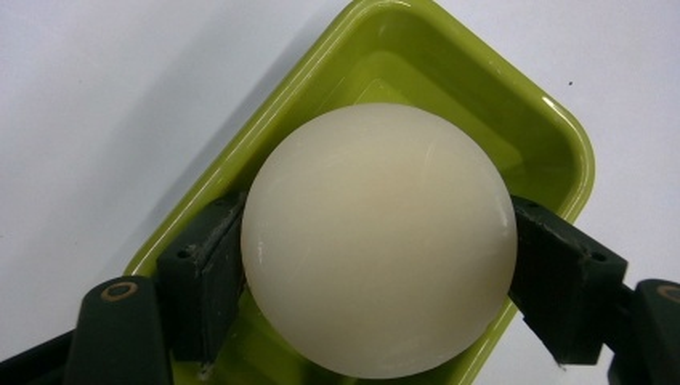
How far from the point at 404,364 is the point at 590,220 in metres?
0.115

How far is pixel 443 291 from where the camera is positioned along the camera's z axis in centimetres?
7.5

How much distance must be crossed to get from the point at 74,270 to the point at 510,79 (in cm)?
15.4

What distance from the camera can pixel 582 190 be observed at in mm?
104

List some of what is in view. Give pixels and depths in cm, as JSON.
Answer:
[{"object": "green tray", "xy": [552, 132], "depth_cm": 10.6}, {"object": "ball", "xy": [377, 239], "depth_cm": 7.4}]

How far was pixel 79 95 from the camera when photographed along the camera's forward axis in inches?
4.78

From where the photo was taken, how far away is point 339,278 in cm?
7.4

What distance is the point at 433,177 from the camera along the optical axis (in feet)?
0.244

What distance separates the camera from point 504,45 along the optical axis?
145 mm

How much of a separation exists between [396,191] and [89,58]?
122mm

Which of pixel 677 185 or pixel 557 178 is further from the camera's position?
pixel 677 185

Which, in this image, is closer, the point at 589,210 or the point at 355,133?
the point at 355,133

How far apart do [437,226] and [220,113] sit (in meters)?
0.091

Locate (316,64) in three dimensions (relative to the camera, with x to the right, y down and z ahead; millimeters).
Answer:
(-7, -36, 98)

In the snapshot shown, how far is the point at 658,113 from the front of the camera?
0.153 metres

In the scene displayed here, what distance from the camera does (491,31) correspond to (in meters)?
0.145

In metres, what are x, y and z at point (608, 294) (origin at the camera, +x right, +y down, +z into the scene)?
(0.051, 0.019, 0.066)

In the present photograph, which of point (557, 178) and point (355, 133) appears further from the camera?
point (557, 178)
